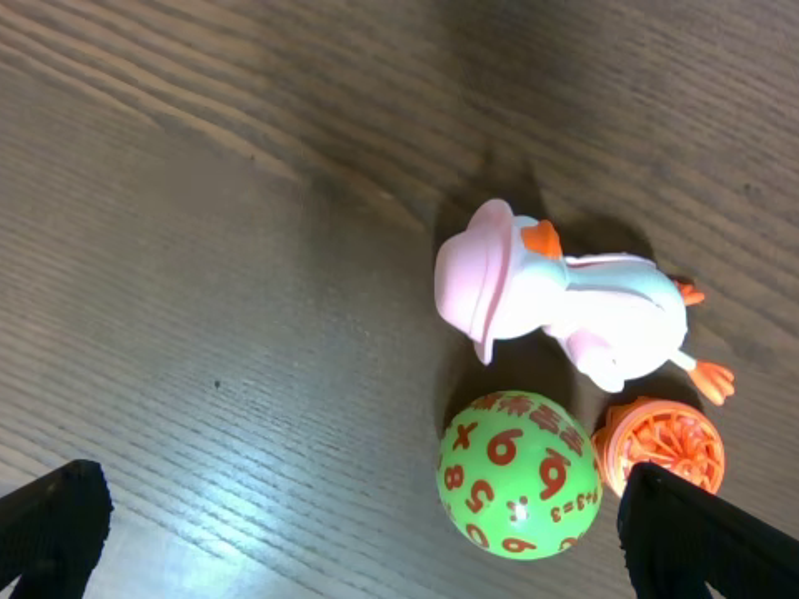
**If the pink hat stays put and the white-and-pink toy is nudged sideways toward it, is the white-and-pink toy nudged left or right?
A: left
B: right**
A

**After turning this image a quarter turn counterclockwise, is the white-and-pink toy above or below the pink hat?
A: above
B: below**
A

